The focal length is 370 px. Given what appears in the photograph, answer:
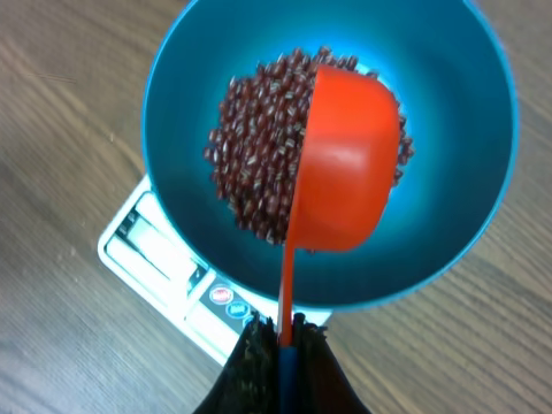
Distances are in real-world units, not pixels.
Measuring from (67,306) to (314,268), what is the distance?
0.190m

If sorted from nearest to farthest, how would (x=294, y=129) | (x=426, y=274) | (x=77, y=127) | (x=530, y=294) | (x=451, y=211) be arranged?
(x=426, y=274), (x=451, y=211), (x=294, y=129), (x=530, y=294), (x=77, y=127)

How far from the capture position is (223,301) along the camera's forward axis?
0.816ft

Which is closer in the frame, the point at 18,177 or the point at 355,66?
the point at 355,66

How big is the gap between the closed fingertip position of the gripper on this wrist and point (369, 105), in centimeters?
6.9

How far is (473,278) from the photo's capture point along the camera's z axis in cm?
25.3

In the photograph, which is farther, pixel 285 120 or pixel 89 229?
pixel 89 229

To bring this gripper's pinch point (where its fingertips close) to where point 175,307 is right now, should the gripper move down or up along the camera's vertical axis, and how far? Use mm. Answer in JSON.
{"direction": "down", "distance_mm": 33}

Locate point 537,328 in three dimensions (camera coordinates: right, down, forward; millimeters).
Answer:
(181, 84, 248)

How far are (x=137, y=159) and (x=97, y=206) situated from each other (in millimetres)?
45

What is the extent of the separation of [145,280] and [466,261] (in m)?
0.222

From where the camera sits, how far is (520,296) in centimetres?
25.0

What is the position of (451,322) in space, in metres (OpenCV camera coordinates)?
(0.122, 0.080, 0.253)

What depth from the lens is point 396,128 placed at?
0.109m

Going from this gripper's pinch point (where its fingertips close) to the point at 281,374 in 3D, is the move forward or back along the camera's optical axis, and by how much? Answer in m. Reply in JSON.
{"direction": "back", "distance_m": 0.023}

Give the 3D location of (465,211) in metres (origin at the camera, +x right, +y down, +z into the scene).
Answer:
(0.090, 0.002, 0.172)

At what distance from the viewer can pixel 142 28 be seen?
0.922 ft

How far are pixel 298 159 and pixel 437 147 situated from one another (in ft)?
0.259

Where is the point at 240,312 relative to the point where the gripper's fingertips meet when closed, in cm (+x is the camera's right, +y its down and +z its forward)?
(-2.7, 3.5, 15.2)

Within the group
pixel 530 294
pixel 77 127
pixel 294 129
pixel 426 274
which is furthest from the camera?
pixel 77 127

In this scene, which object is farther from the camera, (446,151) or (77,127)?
(77,127)

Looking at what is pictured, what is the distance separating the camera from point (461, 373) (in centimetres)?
25.1

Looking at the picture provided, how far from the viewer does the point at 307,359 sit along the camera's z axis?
0.072 meters

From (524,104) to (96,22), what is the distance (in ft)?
1.052

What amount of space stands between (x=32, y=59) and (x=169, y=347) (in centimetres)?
23.8

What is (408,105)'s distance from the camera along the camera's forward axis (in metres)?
0.218

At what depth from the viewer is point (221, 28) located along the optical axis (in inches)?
7.57
